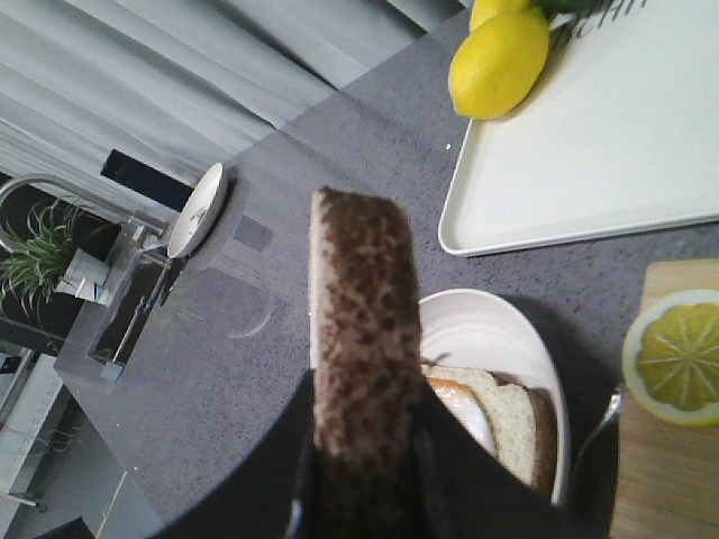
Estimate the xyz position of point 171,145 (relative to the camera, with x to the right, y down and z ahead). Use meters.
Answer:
(-0.419, -0.252, 1.259)

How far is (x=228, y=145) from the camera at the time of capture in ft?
3.82

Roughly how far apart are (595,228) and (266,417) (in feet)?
1.21

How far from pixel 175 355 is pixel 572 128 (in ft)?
2.35

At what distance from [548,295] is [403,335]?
261mm

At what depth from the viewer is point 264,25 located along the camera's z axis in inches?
29.43

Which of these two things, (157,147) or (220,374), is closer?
(220,374)

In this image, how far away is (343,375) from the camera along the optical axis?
0.09 meters

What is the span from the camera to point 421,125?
0.57 metres

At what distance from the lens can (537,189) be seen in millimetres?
380

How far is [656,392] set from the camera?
0.770 feet

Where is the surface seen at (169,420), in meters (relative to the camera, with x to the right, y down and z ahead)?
(-0.261, 0.229, 0.778)

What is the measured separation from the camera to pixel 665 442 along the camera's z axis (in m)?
0.23

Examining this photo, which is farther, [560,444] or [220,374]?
[220,374]

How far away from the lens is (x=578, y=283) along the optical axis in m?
0.32

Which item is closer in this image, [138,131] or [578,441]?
[578,441]

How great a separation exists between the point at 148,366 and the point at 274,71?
0.56m
